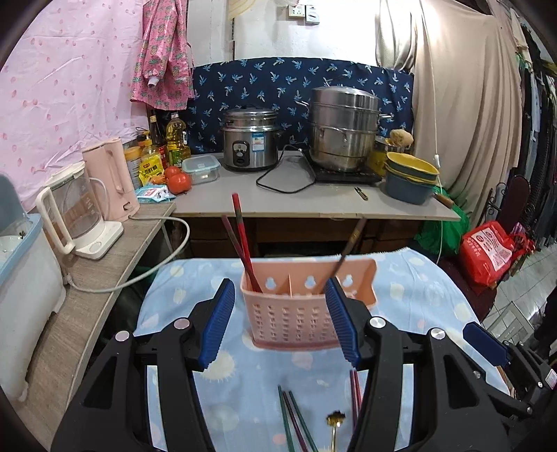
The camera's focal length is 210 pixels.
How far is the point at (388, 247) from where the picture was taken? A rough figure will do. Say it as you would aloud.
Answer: eighty-seven centimetres
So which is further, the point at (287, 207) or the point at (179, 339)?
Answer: the point at (287, 207)
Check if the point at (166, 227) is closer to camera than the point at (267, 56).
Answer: yep
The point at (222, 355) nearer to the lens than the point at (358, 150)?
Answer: yep
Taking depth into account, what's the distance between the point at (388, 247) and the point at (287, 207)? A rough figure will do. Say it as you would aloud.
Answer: fifty-four centimetres
